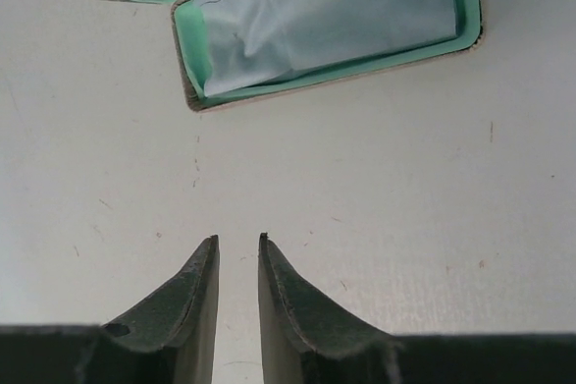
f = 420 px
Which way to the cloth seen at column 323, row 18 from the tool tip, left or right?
right

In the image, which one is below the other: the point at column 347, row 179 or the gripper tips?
the gripper tips

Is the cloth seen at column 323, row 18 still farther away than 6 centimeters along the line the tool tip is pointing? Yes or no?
yes

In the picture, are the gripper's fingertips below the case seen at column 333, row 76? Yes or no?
yes

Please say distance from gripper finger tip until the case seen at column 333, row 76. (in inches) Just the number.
4.7

